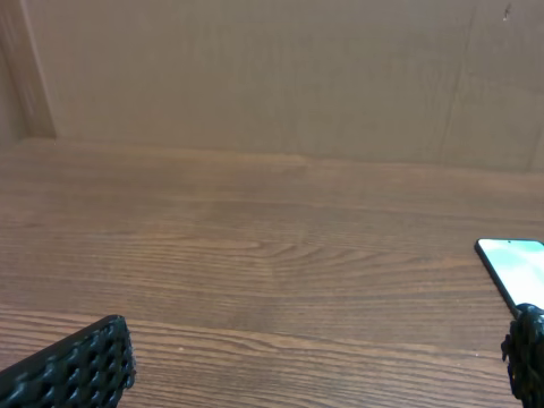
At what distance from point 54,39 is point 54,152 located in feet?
0.58

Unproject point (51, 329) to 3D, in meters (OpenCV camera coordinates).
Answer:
(-0.178, 0.102, 0.317)

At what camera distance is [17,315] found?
331 millimetres

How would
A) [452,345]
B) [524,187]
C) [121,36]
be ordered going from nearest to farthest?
[452,345] < [524,187] < [121,36]

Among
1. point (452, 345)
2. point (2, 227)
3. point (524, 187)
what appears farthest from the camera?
point (524, 187)

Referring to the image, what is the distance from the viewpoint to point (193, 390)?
26.3 cm

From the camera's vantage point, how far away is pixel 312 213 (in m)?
0.46

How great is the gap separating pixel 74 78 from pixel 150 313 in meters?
0.48

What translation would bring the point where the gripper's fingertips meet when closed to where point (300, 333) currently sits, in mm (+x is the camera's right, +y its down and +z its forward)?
(15, 72, 206)

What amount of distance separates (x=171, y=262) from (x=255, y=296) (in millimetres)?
101

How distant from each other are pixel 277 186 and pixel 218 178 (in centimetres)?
8.9

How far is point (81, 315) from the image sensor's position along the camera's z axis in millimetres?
327

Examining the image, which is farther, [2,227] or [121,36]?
[121,36]

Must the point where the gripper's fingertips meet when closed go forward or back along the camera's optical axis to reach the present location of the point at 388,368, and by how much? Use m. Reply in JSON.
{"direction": "forward", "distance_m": 0.174}

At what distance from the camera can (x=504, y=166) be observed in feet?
1.86

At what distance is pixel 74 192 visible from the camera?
1.702 feet

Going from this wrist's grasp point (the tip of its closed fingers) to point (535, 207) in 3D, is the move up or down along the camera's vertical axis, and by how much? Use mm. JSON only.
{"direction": "up", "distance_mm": 29}

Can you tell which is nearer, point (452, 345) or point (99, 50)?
point (452, 345)

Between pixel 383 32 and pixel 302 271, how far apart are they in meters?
0.37

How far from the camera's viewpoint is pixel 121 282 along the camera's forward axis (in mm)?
362

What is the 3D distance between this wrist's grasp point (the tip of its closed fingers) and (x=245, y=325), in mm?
228

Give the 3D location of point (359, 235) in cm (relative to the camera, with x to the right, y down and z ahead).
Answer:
(10.2, 3.6, 41.7)

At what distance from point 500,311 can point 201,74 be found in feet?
1.70

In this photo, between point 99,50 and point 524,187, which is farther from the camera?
point 99,50

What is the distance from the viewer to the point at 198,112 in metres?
0.62

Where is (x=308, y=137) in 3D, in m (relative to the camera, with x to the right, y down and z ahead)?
(0.062, -0.109, 0.607)

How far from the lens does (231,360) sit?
0.28 metres
